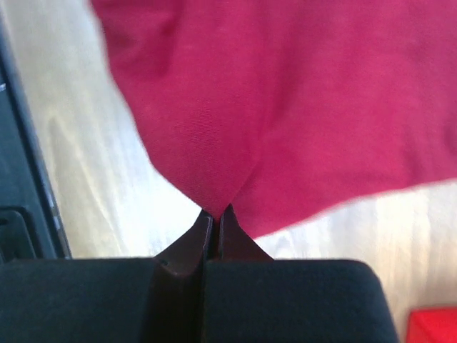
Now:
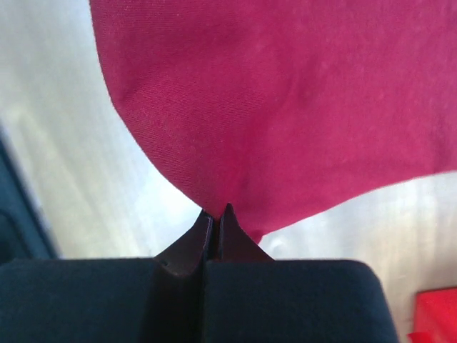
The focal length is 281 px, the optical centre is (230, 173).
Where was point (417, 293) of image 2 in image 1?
[409, 309]
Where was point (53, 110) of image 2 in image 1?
[83, 113]
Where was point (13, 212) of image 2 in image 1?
[27, 209]
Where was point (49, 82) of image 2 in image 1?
[83, 87]
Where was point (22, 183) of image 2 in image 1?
[42, 181]
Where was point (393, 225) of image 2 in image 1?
[390, 242]
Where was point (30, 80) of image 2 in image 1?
[65, 84]
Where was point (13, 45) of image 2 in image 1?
[55, 52]
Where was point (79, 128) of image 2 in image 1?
[106, 132]
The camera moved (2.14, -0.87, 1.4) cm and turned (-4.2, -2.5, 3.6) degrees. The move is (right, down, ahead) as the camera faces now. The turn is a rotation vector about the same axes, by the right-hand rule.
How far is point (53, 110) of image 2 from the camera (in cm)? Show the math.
In image 1: (83, 113)
Lens distortion: small
Corrected for the turn = (83, 113) rotated by (4.2, 2.5, -3.6) degrees = (92, 102)
Parallax in x = 92 − 53 = 39 px
Pixels from centre = 92 − 230 = -138 px
Depth = (focal length × move right − pixels from centre × move ahead) / parallax = (281 × 2.14 − (-138) × 1.4) / 39 = (601.34 − (-193.2)) / 39 = 794.54 / 39 = 20.4 cm
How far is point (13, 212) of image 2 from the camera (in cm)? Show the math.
In image 1: (27, 209)
Lens distortion: small
Corrected for the turn = (27, 209) rotated by (4.2, 2.5, -3.6) degrees = (49, 199)
Parallax in x = 49 − 13 = 36 px
Pixels from centre = 49 − 230 = -181 px
Depth = (focal length × move right − pixels from centre × move ahead) / parallax = (281 × 2.14 − (-181) × 1.4) / 36 = (601.34 − (-253.4)) / 36 = 854.74 / 36 = 23.7 cm
